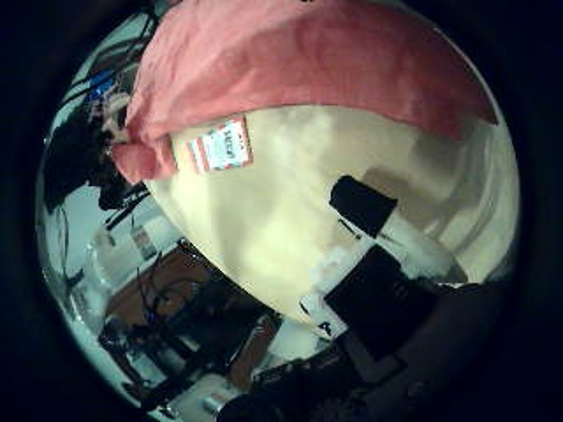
The distance between the lens and the spot at pixel (317, 111) is 2.7 inches.
Between the spot at pixel (361, 123) and the spot at pixel (197, 187), the one more in the foreground is the spot at pixel (361, 123).
Measured from the camera, the closer of the spot at pixel (270, 273) and the spot at pixel (363, 138) is the spot at pixel (363, 138).
